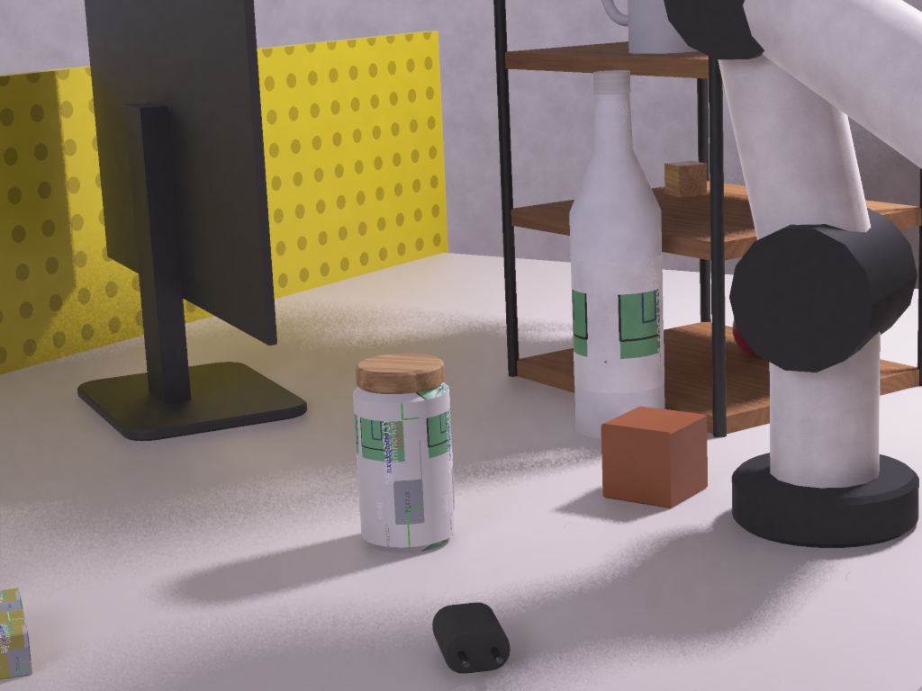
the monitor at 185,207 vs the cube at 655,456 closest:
the cube
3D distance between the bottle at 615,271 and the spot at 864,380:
30cm
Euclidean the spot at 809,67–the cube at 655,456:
33cm
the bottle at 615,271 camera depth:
141cm
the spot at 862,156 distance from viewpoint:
402cm
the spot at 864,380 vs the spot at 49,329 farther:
the spot at 49,329
